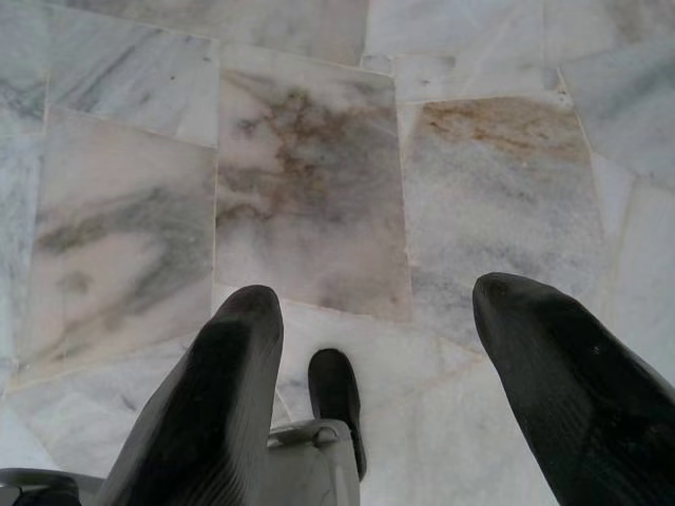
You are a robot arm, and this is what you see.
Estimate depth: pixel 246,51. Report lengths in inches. 28.7
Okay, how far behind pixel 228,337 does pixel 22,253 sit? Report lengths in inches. 24.2
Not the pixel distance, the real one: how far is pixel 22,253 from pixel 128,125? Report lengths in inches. 10.5
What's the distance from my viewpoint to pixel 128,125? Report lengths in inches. 28.1
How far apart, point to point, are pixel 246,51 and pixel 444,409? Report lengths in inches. 26.1
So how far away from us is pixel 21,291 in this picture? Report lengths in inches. 26.5
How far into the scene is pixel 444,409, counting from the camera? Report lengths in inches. 24.6
